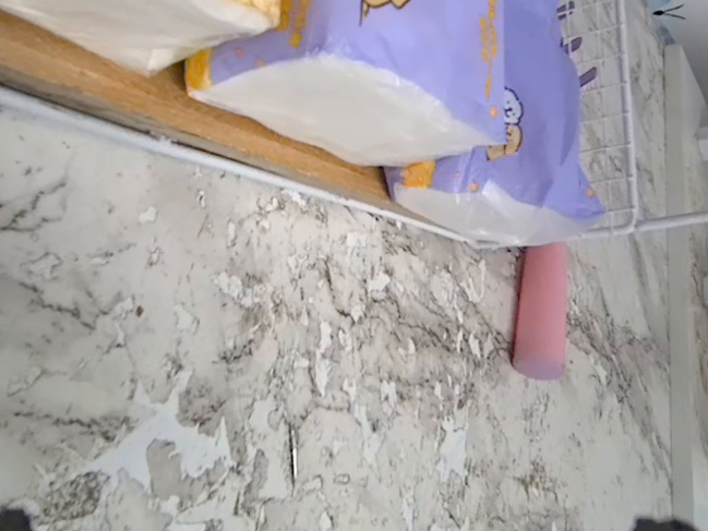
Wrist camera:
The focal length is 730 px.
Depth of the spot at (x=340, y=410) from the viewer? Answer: 0.273 m
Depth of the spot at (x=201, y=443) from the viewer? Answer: 0.219 m
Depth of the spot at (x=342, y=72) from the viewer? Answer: 0.175 m
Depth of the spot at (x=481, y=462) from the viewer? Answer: 0.358 m
